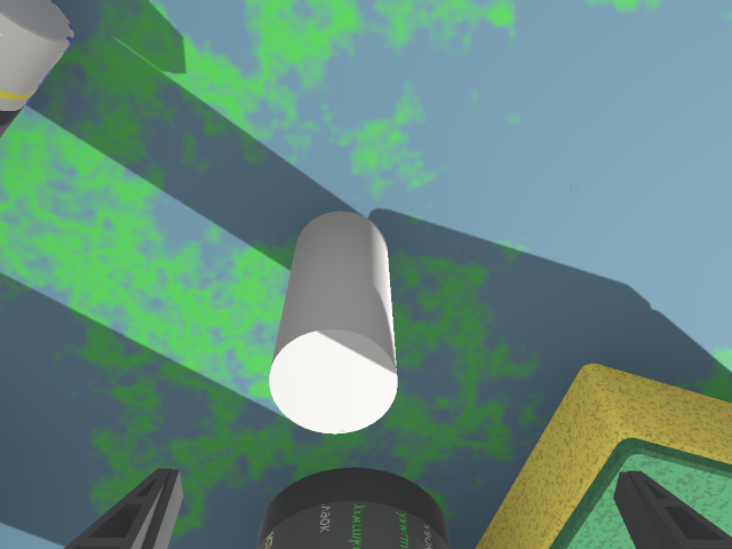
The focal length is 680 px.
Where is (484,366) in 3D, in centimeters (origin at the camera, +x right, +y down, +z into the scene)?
(3.7, 2.8, 20.8)

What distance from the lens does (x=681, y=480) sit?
0.578 feet

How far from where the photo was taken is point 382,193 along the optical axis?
0.182 metres

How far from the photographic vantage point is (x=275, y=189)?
7.14 inches

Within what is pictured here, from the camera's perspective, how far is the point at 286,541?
0.208m

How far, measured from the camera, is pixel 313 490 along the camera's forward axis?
0.726ft

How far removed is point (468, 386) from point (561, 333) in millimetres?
33

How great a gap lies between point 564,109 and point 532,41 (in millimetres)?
19

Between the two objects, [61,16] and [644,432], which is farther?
[644,432]

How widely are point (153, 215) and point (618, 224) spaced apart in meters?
0.128

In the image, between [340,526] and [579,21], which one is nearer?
[579,21]

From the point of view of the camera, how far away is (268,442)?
222mm

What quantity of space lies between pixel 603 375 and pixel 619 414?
0.018 metres

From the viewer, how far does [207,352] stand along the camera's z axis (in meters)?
0.205

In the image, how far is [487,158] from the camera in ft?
0.583

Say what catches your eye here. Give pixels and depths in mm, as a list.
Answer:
- cylinder (336,328): 131 mm

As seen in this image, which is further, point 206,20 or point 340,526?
point 340,526

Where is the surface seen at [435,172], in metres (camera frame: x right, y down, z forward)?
(0.018, -0.027, 0.179)
